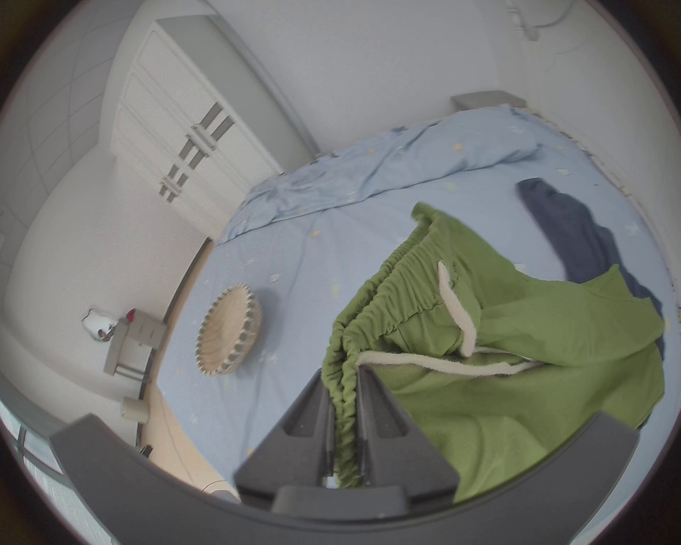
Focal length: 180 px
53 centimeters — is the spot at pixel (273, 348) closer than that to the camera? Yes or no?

Yes.

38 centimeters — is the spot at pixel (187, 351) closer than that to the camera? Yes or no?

No.

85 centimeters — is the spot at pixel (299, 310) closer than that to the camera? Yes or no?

Yes.

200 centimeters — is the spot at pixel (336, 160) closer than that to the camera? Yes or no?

Yes.

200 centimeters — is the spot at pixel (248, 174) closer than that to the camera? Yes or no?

Yes.

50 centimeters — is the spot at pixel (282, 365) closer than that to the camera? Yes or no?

Yes.

